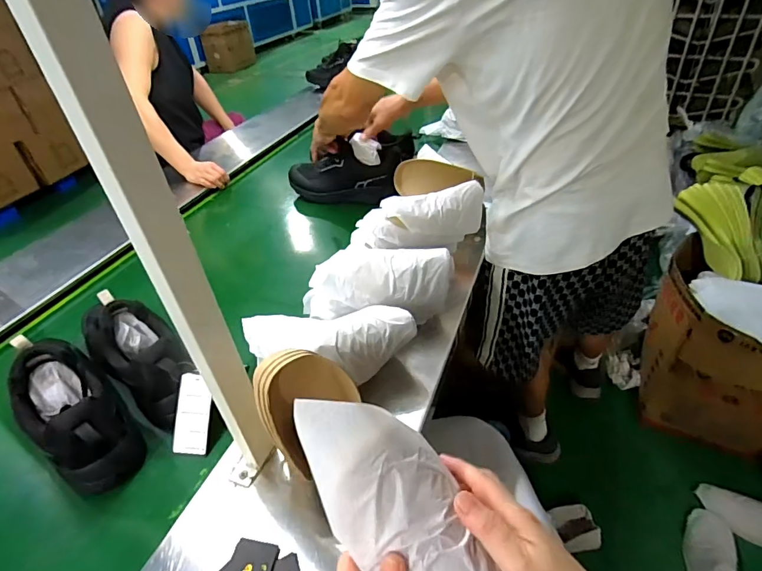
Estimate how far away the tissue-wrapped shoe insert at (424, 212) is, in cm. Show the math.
Opposite edges: (350, 237), (483, 211)
Physical size ≈ 23.8 cm
Apparent size = √((483 − 350)² + (237 − 211)²) = 136 px
Focal length ≈ 440 px
Depth = focal length × physical size / apparent size = 440 × 23.8 / 136 = 77.0 cm
